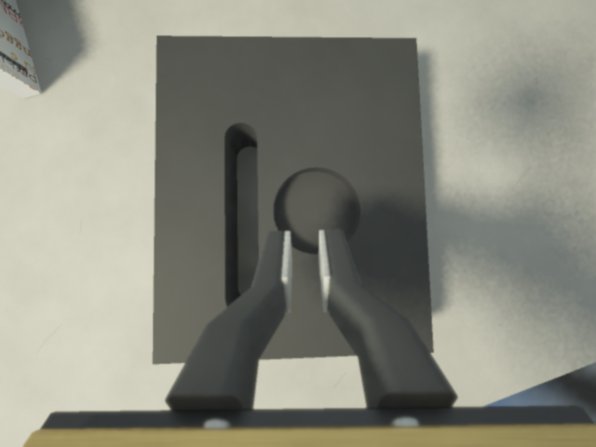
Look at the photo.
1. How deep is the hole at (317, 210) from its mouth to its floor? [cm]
0.9
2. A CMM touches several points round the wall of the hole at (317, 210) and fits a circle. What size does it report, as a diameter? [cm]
4.9
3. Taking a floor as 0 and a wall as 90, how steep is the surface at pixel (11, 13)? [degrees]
90
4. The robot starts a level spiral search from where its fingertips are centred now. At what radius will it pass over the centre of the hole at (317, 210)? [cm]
2.2
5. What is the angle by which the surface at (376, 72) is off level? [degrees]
0
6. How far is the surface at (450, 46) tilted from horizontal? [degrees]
0
